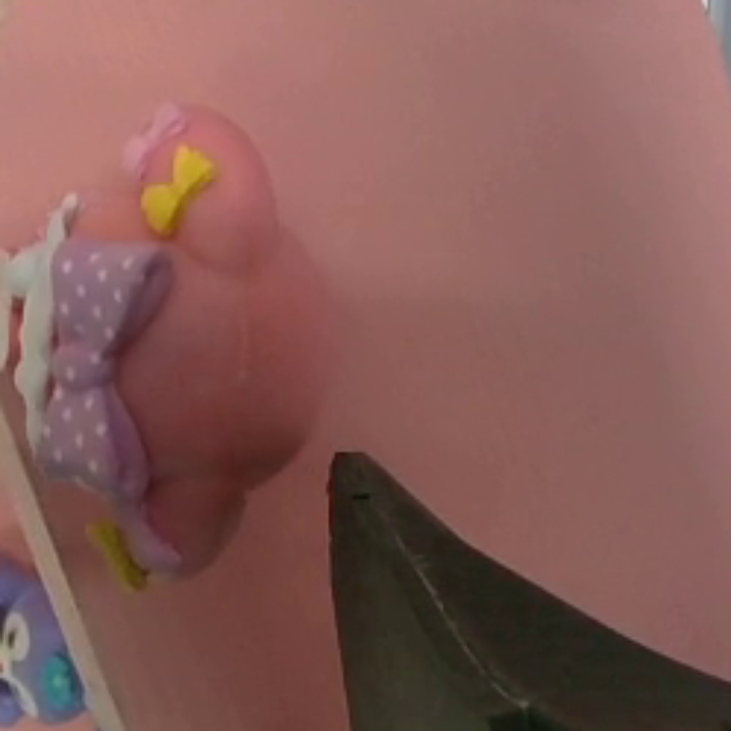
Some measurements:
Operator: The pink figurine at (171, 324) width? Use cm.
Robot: I'd put it at 5.7 centimeters.
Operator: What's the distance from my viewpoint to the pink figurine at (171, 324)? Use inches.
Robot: That's 7.0 inches.
